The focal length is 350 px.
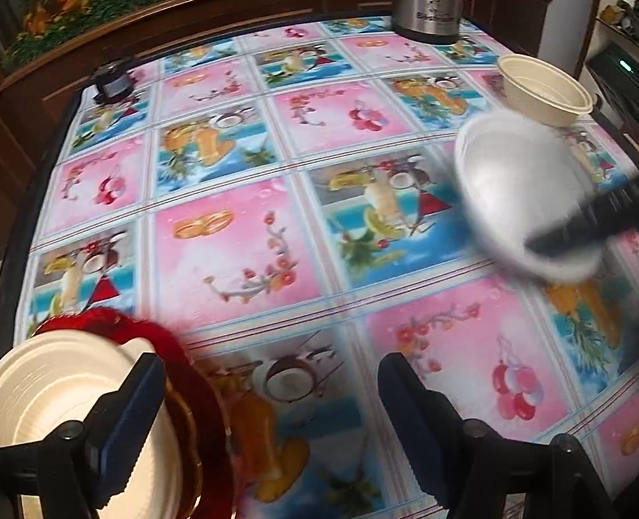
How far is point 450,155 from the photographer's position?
331mm

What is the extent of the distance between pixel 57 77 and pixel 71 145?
937 mm

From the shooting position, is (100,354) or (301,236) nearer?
(100,354)

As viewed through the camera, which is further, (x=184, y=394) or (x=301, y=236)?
(x=301, y=236)

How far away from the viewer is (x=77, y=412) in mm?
165

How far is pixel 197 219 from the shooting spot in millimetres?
296

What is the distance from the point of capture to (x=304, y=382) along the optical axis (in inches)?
8.54

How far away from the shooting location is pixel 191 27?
3.239 ft

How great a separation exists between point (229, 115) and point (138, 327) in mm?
288

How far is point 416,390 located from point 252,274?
0.190 m

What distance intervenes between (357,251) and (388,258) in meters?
0.025

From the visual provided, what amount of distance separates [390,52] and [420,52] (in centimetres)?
5.2

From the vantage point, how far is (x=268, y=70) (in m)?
0.449

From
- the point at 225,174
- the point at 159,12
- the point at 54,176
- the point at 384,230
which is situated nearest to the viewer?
the point at 384,230

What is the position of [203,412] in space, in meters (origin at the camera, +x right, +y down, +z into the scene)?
(-0.061, 0.084, 0.170)

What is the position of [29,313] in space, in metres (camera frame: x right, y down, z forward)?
(-0.274, 0.052, 0.246)

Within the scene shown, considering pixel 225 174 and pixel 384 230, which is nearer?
pixel 384 230

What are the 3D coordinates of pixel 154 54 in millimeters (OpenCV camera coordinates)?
(-296, -391, 522)

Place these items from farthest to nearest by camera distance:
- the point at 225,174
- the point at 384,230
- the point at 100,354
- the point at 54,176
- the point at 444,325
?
the point at 54,176 → the point at 225,174 → the point at 384,230 → the point at 444,325 → the point at 100,354

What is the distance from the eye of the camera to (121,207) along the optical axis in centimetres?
31.1

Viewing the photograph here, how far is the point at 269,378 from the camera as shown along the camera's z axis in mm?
219

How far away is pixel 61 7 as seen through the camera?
731mm

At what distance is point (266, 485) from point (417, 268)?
0.608ft
